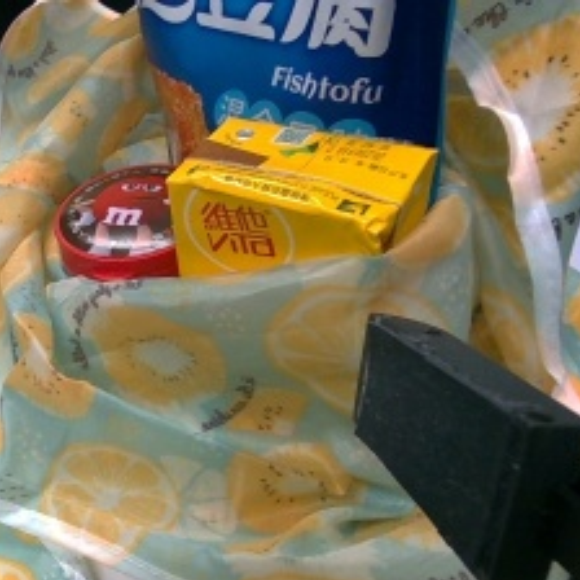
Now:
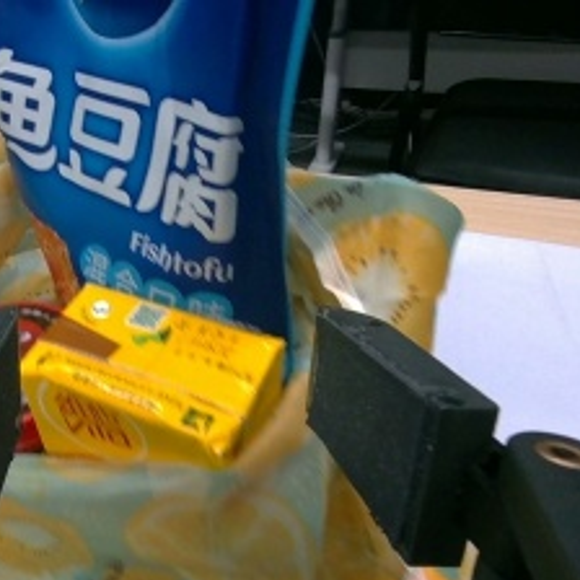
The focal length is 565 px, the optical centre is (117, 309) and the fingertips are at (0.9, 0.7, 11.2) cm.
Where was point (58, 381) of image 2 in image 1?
[208, 187]
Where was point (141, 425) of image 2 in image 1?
[291, 219]
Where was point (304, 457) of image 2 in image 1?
[453, 262]
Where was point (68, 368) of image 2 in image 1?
[218, 176]
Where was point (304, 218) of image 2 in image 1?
[459, 39]
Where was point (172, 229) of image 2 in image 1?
[320, 52]
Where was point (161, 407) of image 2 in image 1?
[315, 199]
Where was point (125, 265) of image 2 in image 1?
[264, 104]
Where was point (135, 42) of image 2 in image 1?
out of view
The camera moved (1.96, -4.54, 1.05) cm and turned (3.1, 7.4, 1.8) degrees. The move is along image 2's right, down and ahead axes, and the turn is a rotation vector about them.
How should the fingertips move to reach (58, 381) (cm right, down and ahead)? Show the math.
Same point in image 1: (208, 187)
Lens distortion: small
With the camera's turn undone = (208, 187) rotated by (-3.1, -7.4, -1.8) degrees = (130, 218)
Shift in y = 218 − 381 = -163 px
Pixels from centre = 218 − 309 = -91 px
Depth = (focal length × move down − pixels from centre × move ahead) / shift = (565 × (-4.54) − (-91) × 1.05) / (-163) = (-2565.1 − (-95.55)) / (-163) = -2469.55 / (-163) = 15.2 cm
Right of the camera = (x − centre x) × depth / focal length = (58 − 117) × 15.2 / 565 = -1.6 cm
Down from the camera = (y − centre y) × depth / focal length = (381 − 309) × 15.2 / 565 = 1.9 cm
From the fingertips = (right, down, depth) − fingertips = (-1.6, 1.9, 15.2) − (0.9, 0.7, 11.2) = (-2.5, 1.2, 4.0) cm
Between the fingers? no
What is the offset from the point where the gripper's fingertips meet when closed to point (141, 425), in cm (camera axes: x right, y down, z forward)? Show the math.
Same point in image 1: (291, 219)
Lens distortion: small
With the camera's turn undone = (291, 219) rotated by (-3.1, -7.4, -1.8) degrees = (211, 248)
Shift in y = 248 − 425 = -177 px
Pixels from centre = 248 − 309 = -61 px
Depth = (focal length × move down − pixels from centre × move ahead) / shift = (565 × (-4.54) − (-61) × 1.05) / (-177) = (-2565.1 − (-64.05)) / (-177) = -2501.05 / (-177) = 14.1 cm
Right of the camera = (x − centre x) × depth / focal length = (141 − 117) × 14.1 / 565 = 0.6 cm
Down from the camera = (y − centre y) × depth / focal length = (425 − 309) × 14.1 / 565 = 2.9 cm
From the fingertips = (right, down, depth) − fingertips = (0.6, 2.9, 14.1) − (0.9, 0.7, 11.2) = (-0.3, 2.2, 2.9) cm
Between the fingers? no
